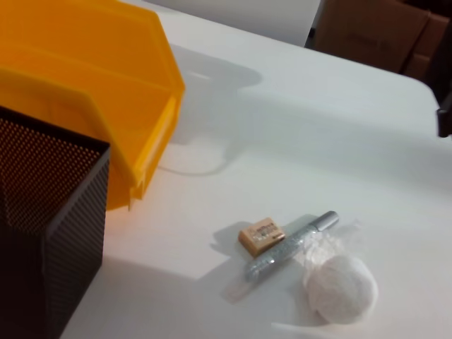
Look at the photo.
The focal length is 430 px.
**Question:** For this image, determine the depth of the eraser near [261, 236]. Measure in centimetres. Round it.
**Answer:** The eraser near [261, 236] sits about 34 centimetres away.

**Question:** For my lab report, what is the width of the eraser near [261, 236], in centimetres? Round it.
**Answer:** roughly 2 centimetres

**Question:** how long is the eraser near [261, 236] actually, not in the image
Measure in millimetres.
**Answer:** Looks like 34 millimetres.

